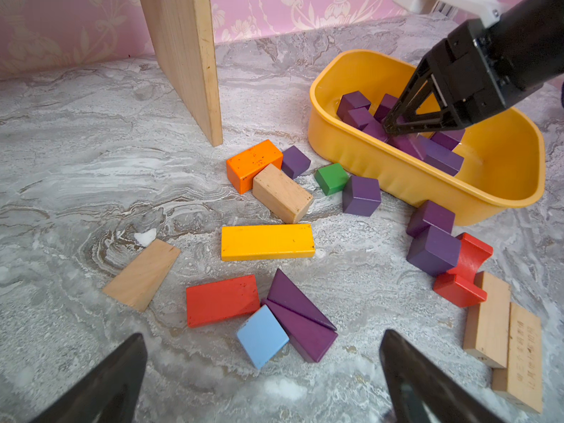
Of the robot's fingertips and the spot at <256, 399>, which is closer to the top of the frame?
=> The robot's fingertips
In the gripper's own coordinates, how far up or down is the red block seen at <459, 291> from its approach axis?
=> 7.2 centimetres down
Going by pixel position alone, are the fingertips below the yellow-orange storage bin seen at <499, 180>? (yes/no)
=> Yes
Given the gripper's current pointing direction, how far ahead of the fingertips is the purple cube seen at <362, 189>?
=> 17.1 centimetres
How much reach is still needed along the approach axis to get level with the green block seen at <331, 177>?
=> 19.9 centimetres
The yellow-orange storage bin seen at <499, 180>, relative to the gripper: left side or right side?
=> Right
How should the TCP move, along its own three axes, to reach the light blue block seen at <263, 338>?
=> 0.1 centimetres to the left, then 7.3 centimetres down, then 5.4 centimetres forward
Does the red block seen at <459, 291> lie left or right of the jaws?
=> Right
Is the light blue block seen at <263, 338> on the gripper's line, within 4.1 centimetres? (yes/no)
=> No
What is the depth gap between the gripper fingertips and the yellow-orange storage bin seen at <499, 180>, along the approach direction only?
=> 20.0 centimetres
